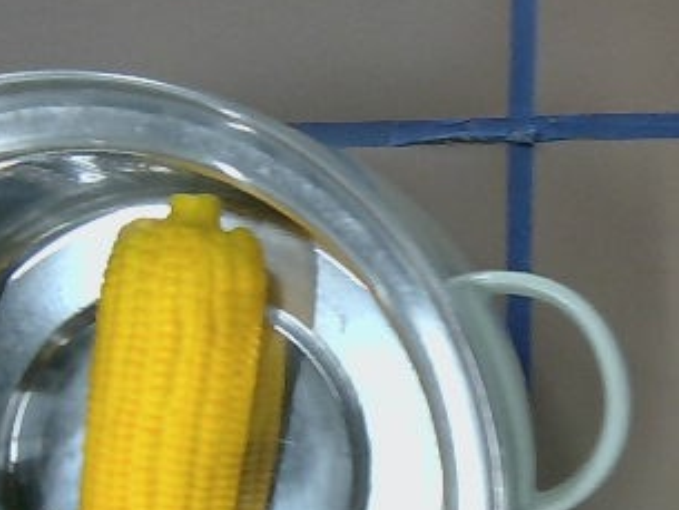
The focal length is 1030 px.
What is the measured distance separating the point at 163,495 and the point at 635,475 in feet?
0.586

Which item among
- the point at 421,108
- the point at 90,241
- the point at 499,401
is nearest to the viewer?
the point at 499,401

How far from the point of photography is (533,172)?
0.399 m

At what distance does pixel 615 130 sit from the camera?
0.394 meters

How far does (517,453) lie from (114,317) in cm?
13.7

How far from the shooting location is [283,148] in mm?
284

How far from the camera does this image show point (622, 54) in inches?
15.53

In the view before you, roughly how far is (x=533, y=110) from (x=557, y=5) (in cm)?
4.1

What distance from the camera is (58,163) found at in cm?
32.4

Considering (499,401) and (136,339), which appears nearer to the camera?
(499,401)

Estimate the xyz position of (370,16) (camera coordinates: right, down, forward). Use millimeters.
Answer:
(13, -92, 414)

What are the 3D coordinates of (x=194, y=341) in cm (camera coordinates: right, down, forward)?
(-4.5, 2.7, 33.1)

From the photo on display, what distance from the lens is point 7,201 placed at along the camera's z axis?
1.133 ft

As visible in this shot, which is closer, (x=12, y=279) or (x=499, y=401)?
(x=499, y=401)

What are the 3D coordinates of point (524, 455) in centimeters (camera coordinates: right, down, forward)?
(5.0, 5.5, 27.6)

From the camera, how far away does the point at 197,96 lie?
288 mm

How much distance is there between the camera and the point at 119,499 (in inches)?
12.92

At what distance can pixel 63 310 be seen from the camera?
1.262ft

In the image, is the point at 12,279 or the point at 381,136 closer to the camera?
the point at 12,279

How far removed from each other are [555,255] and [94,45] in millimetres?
199

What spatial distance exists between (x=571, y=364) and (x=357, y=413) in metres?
0.087

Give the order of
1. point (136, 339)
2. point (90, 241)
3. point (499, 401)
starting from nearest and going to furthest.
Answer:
point (499, 401), point (136, 339), point (90, 241)
